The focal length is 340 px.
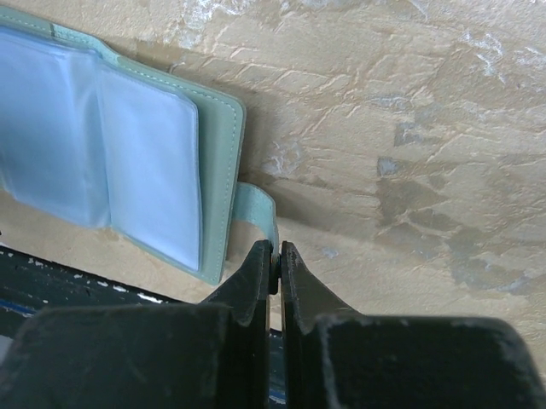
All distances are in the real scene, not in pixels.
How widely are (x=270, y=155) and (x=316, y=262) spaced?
0.062 m

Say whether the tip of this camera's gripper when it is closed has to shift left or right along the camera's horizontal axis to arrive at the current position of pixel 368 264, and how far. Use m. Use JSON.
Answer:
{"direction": "right", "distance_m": 0.046}

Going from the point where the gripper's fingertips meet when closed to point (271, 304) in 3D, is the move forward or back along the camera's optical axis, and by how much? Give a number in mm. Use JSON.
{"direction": "forward", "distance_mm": 50}

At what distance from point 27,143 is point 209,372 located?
0.613ft

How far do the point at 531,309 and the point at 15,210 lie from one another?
0.305 meters

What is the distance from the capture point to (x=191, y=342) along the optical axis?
0.032 m

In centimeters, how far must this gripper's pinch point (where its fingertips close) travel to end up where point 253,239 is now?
3.1

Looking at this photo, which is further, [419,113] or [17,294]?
[17,294]

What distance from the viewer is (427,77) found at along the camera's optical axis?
119mm

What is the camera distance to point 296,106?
0.137 metres

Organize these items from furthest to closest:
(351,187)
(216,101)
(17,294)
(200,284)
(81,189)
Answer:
(17,294) → (200,284) → (81,189) → (351,187) → (216,101)

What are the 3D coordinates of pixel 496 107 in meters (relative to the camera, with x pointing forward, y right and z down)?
(0.118, 0.077, -0.036)

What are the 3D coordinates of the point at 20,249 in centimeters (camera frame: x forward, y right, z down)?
(24.1, -18.9, 2.9)

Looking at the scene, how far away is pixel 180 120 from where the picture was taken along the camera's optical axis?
128mm

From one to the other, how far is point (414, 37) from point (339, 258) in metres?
0.102

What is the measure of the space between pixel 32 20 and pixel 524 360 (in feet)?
0.651

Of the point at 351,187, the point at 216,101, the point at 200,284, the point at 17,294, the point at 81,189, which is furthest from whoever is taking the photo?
the point at 17,294

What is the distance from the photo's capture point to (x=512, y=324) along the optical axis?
163mm

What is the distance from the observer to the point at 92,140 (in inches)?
6.18

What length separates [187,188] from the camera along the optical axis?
145 mm

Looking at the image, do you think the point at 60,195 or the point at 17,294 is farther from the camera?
the point at 17,294

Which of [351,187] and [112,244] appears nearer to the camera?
[351,187]

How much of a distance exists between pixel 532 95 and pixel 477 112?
17mm

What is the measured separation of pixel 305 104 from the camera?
0.136 m

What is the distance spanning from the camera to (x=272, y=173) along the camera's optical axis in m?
0.156

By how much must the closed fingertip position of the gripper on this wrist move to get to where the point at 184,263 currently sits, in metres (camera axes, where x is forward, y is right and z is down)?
(0.024, -0.048, 0.010)

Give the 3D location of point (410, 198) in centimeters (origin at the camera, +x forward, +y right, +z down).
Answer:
(14.4, 5.6, -0.5)
